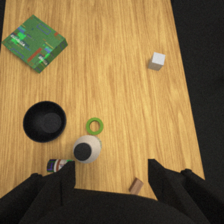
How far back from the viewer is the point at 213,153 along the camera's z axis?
1.183 metres

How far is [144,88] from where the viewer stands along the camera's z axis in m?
0.410

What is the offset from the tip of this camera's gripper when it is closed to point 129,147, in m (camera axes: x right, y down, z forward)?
(0.053, 0.049, 0.254)

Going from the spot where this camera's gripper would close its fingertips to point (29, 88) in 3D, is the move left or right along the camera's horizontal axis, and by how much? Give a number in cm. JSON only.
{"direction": "left", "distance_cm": 25.6}

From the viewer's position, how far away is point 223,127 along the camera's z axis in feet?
4.051

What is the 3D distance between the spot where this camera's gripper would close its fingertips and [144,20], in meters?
0.530

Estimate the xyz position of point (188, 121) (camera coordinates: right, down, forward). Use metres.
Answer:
(0.241, 0.029, 0.396)

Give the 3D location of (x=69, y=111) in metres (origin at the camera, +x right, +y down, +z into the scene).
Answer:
(-0.130, -0.001, 0.385)

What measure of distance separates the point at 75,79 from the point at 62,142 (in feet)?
0.654

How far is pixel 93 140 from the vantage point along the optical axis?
0.836ft

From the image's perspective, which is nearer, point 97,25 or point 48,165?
point 48,165

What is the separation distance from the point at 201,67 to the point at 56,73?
1522 millimetres

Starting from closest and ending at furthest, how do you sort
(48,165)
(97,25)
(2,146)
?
1. (48,165)
2. (2,146)
3. (97,25)

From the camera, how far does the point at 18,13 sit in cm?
44.2

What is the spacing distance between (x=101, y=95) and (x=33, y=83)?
215 millimetres

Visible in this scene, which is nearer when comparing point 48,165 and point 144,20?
point 48,165

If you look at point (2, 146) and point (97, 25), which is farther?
point (97, 25)

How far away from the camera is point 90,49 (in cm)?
42.8

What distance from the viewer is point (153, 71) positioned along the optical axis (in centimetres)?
42.3

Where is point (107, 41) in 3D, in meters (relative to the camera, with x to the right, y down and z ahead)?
(-0.015, -0.243, 0.437)

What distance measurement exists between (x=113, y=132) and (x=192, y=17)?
1.845 meters

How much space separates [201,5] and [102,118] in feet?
6.669

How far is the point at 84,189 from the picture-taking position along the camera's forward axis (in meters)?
0.345

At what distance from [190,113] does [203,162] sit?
1067 mm

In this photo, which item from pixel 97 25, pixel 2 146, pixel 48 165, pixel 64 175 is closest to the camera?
pixel 64 175

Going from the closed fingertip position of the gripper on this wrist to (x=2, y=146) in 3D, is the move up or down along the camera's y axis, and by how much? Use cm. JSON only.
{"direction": "down", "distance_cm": 4.1}

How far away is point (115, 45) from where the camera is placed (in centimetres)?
43.5
